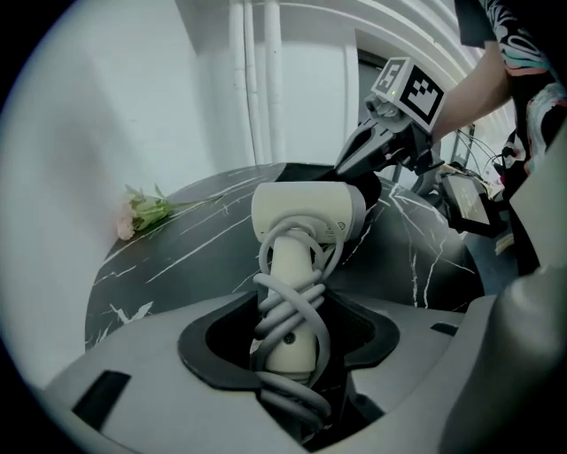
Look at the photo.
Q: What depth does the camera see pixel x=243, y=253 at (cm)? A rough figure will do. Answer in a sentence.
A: It's roughly 16 centimeters from the lens.
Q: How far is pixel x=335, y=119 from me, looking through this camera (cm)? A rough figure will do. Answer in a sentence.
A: I'd say 79 centimeters.
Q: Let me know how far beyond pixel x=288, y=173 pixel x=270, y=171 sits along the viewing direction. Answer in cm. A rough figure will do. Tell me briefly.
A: Roughly 7 centimeters.
